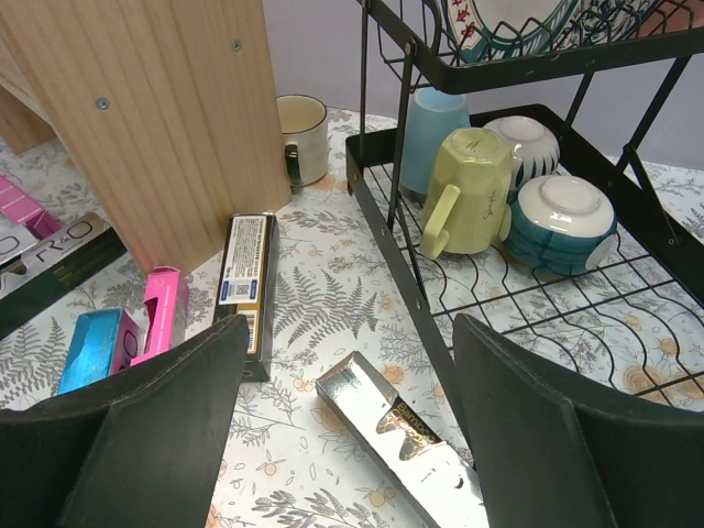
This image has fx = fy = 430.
[INFO] object length the yellow-green mug at [463, 213] (m): 0.123
[INFO] the white mug at [301, 112] long side (m): 0.110
[INFO] viewer distance to the silver carton at [438, 483] (m): 0.305
[INFO] width of the yellow-green mug at [463, 213] in scene (m): 0.073
[INFO] the yellow-green mug at [463, 213] range from camera (m): 0.417
